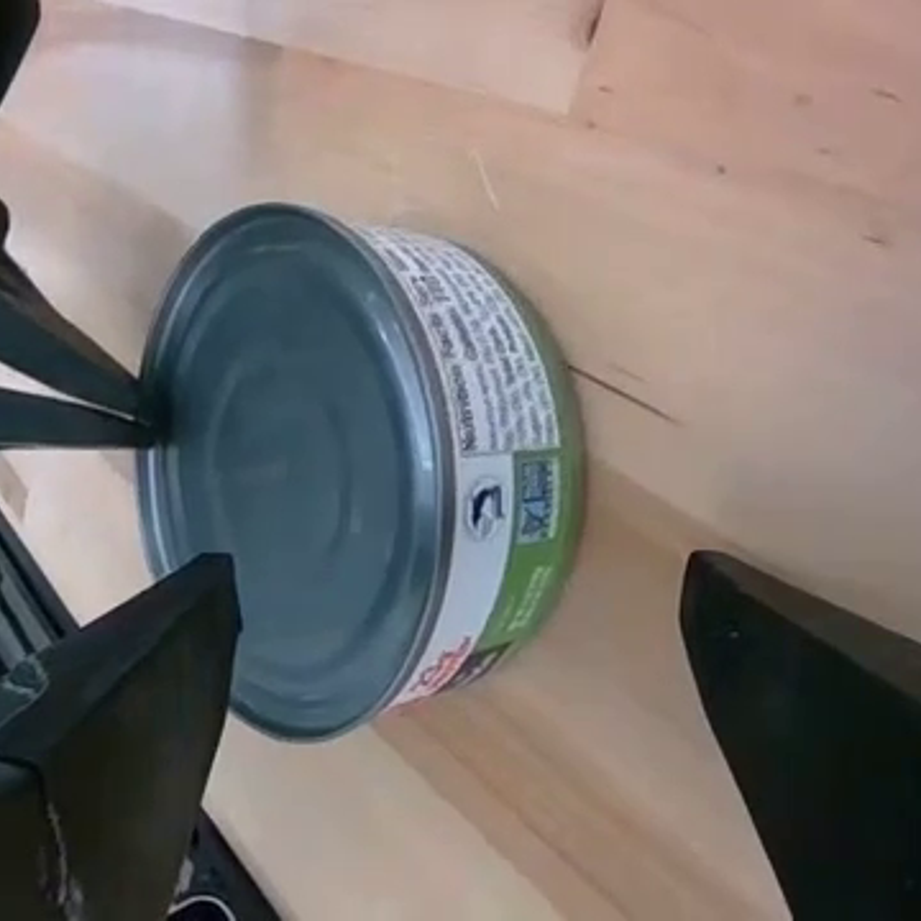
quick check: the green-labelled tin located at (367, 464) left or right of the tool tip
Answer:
left
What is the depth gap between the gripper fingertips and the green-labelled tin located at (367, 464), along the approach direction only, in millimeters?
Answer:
15 millimeters
